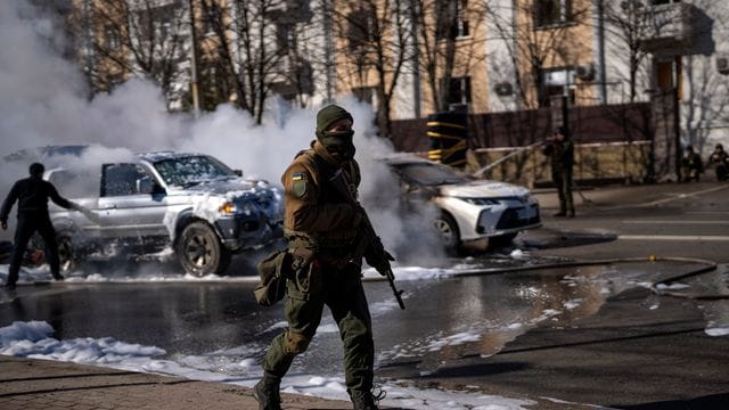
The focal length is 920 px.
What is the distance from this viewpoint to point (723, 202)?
19.7 meters

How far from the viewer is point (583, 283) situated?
33.9ft

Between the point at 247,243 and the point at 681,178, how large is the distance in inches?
647

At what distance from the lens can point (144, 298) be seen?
37.0 feet

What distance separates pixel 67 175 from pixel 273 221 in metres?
3.68

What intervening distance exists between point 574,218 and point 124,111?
8.96 m

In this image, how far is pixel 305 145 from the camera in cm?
1405

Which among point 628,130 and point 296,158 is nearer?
point 296,158

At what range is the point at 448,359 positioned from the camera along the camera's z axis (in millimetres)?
7207

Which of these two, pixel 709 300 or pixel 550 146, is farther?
pixel 550 146

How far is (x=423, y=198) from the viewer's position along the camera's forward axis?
43.7 feet

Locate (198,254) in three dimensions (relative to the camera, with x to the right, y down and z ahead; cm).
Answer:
(-228, 68, 1268)

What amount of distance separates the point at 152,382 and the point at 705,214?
42.7 feet

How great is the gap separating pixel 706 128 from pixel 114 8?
18.9 metres

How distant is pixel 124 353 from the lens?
8039mm

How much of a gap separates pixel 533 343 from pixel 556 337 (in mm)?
261

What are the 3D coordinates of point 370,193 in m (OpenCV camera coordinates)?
(0.09, -0.17, 13.30)

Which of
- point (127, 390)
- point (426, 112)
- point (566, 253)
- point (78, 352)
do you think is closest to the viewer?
point (127, 390)

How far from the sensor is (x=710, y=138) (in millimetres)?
29891

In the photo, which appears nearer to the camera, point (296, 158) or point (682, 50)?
point (296, 158)

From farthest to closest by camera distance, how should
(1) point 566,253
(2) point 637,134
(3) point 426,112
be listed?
1. (3) point 426,112
2. (2) point 637,134
3. (1) point 566,253

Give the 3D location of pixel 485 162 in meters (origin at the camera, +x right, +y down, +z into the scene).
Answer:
(3.73, -1.31, 28.36)

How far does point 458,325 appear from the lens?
8461 mm
